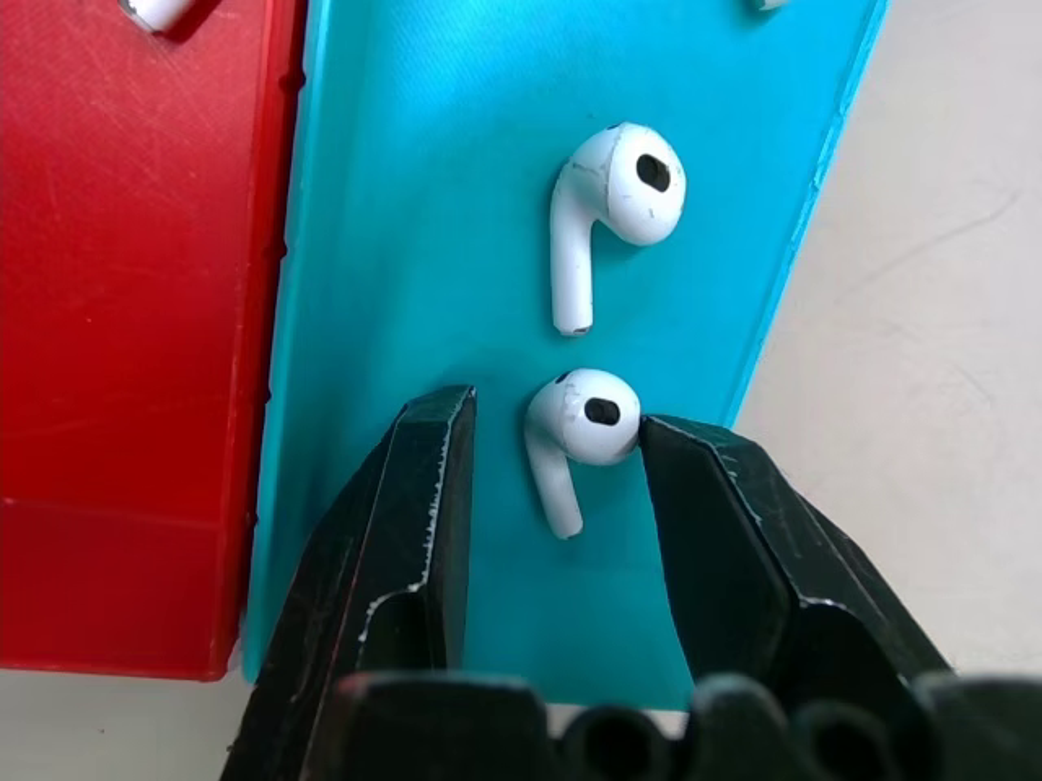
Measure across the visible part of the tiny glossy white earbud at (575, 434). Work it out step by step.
Real size ≈ 2.3 cm
Opposite edges: (538, 491), (614, 376)
Apparent size = √((614 - 538)² + (491 - 376)²) = 138 px
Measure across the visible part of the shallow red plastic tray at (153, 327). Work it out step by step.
Real size ≈ 8.4 cm
Opposite edges: (153, 33), (153, 676)
Apparent size = 676 - 33 = 643 px
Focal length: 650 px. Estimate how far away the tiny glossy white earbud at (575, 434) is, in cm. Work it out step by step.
Depth = focal length · real size / apparent size = 650 · 2.3 / 138 = 10.8 cm
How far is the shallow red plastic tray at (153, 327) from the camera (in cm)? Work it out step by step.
Depth = focal length · real size / apparent size = 650 · 8.4 / 643 = 8.5 cm
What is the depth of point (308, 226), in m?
0.085
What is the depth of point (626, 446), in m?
0.102
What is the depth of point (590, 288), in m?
0.100
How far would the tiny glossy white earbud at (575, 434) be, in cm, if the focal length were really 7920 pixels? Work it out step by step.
Depth = focal length · real size / apparent size = 7920 · 2.3 / 138 = 132.0 cm
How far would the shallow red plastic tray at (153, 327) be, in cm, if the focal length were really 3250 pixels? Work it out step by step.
Depth = focal length · real size / apparent size = 3250 · 8.4 / 643 = 42.5 cm
